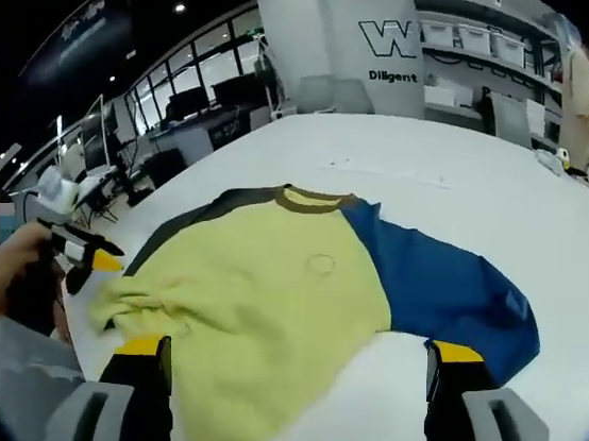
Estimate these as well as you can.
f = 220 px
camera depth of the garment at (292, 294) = 22.1 centimeters
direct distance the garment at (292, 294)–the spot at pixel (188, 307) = 12.2 centimeters
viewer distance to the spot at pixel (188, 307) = 22.2 centimeters
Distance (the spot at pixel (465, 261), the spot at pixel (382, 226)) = 11.9 centimeters
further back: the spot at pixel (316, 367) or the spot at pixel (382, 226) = The spot at pixel (382, 226)
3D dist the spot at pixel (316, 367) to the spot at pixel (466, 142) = 75.3 centimeters
